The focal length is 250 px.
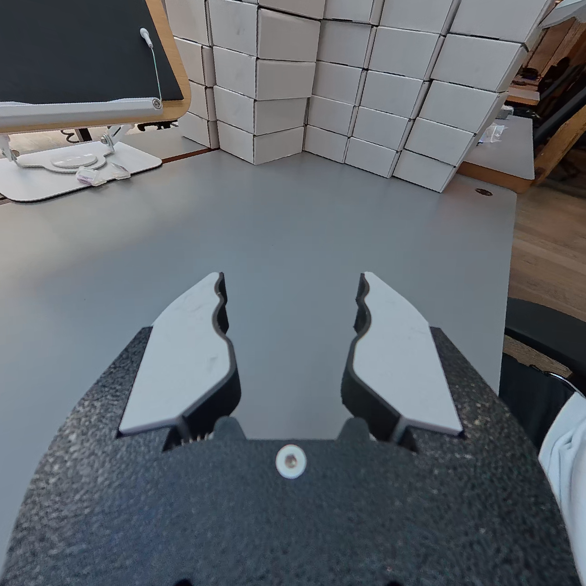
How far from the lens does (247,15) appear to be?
0.356 m

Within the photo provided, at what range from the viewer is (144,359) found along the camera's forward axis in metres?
0.075

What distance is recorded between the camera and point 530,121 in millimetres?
1125

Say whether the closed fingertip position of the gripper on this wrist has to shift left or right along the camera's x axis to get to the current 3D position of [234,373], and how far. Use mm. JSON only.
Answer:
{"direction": "left", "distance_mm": 17}

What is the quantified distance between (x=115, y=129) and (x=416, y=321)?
22.12 inches

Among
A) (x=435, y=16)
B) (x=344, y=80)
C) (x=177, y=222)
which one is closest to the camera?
(x=177, y=222)

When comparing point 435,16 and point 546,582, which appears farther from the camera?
point 435,16

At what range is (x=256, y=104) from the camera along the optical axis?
42.7 cm

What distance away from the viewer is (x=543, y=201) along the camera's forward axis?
98.15 inches

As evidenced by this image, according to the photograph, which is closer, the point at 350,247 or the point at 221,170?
the point at 350,247

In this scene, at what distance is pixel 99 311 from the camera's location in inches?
8.86

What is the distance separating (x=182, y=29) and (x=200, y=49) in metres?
0.066

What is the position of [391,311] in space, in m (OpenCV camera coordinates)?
(0.038, 0.007, 0.095)

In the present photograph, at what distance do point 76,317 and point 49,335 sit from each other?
0.072ft

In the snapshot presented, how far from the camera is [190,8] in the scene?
1.328 feet

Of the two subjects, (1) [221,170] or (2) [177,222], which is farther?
(1) [221,170]

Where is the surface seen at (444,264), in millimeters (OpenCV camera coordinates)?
(207, -39, 336)

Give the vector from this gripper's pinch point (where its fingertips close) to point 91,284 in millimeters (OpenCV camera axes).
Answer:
(-200, 3, 102)

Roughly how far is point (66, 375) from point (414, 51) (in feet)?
2.042

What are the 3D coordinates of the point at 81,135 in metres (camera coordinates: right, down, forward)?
(-1.259, -0.939, 1.462)

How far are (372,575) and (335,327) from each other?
0.208 metres

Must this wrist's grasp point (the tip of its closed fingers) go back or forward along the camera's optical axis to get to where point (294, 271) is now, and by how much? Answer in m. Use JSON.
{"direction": "forward", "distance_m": 0.150}

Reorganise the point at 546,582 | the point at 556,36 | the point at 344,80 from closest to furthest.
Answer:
the point at 546,582 < the point at 344,80 < the point at 556,36

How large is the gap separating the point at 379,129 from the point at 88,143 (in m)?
0.561

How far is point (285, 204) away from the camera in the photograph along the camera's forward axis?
40.4 centimetres

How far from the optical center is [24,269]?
0.816ft

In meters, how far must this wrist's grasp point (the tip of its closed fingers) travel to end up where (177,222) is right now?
0.263
